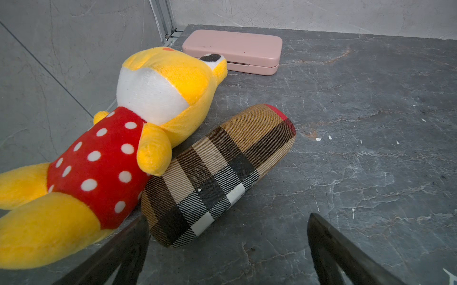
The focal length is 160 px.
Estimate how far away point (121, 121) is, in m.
0.128
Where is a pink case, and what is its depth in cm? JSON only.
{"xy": [232, 50], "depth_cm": 24.5}
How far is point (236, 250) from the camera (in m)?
0.128
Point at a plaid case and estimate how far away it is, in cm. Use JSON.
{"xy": [217, 173], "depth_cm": 13.1}
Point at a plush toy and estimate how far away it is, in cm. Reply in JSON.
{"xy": [111, 147], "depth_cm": 11.5}
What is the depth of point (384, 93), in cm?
22.4
